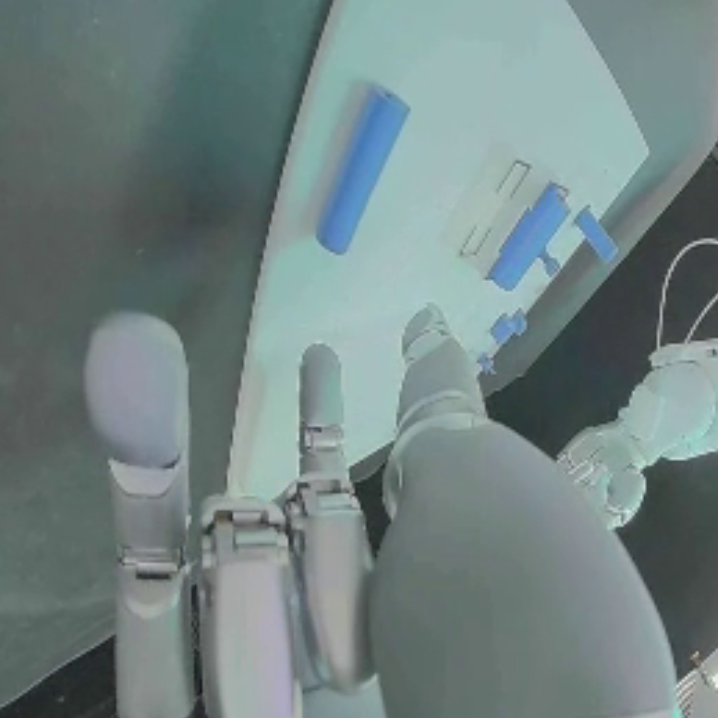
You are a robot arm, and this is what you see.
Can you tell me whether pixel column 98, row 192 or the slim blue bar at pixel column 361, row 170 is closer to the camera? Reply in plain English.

Pixel column 98, row 192 is nearer the lens.

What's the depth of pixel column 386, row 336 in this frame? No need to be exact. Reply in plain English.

The camera is 26 cm from pixel column 386, row 336.

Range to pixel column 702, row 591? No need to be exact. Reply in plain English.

72 cm or so.

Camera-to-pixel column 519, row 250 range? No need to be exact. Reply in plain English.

Approximately 22 cm.

